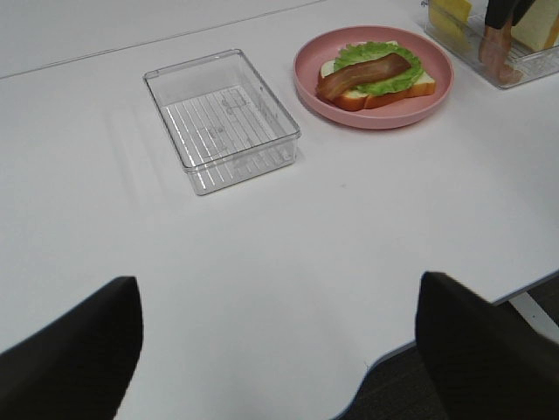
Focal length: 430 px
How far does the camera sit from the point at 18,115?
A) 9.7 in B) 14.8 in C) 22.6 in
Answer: C
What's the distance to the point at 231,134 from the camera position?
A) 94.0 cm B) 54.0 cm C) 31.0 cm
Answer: B
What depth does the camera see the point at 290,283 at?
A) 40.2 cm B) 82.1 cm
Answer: A
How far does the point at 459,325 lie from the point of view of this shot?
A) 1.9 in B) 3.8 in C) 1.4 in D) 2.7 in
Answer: B
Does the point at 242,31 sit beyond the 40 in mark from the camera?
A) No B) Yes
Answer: A
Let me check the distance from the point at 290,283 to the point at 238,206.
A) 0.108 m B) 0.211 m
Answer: A
